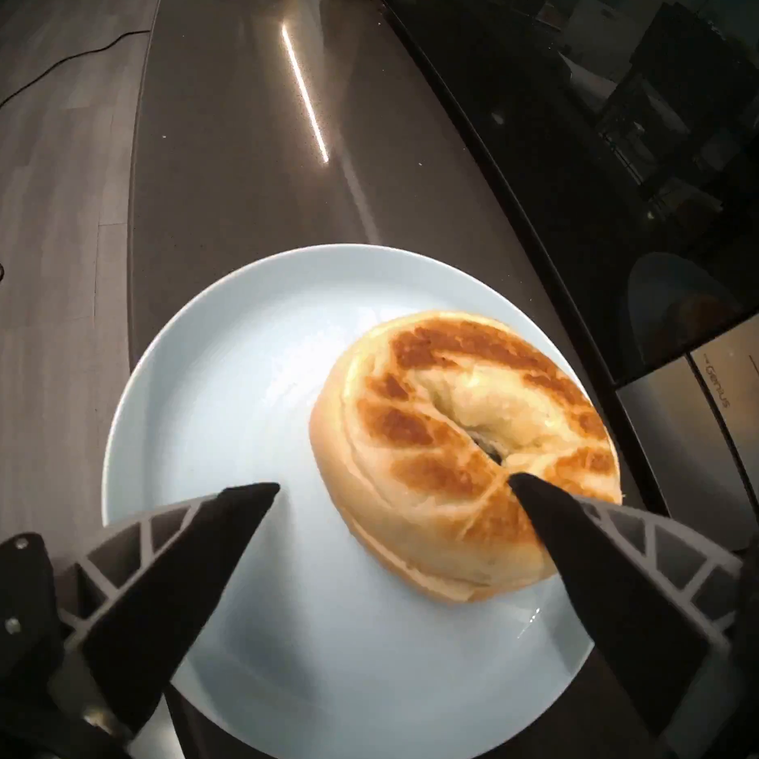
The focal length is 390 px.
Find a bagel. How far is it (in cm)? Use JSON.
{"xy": [466, 452], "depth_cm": 11.6}
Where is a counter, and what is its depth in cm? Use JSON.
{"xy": [305, 97], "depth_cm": 23.0}
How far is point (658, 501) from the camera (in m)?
0.176
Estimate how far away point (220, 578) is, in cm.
8.7
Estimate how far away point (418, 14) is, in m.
0.276
